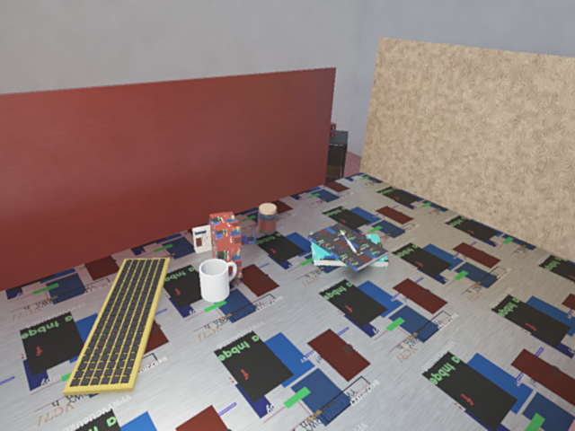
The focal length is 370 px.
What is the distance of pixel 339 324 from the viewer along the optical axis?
0.92 metres

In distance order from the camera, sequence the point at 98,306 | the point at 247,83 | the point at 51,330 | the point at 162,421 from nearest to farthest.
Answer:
the point at 162,421 → the point at 51,330 → the point at 98,306 → the point at 247,83

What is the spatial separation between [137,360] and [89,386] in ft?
0.32

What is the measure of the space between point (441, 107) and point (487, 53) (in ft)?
0.75

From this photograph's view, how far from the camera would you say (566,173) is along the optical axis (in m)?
1.14

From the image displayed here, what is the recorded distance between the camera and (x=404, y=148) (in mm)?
1564

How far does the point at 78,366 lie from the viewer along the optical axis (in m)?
0.76

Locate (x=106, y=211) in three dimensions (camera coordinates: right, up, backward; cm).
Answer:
(-64.7, 1.4, -132.4)

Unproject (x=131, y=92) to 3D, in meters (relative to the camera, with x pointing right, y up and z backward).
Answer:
(-0.512, 0.405, -1.216)

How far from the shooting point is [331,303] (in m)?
0.98

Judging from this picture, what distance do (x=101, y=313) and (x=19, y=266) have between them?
0.54m

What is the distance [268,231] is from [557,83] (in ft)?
3.23

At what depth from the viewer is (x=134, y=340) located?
82.8cm

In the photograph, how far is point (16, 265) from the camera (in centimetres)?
120.6

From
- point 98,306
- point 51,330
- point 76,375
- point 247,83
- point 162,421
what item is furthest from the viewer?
point 247,83

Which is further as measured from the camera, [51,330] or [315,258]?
[315,258]

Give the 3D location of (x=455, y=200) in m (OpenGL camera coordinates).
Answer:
(0.658, 0.058, -1.455)

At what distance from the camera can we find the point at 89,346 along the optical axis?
811 millimetres

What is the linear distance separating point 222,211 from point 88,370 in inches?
38.25

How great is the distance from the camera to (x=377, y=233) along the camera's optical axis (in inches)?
51.35

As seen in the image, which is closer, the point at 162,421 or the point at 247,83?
the point at 162,421

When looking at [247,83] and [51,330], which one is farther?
[247,83]

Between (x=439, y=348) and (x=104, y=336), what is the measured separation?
77.0 centimetres
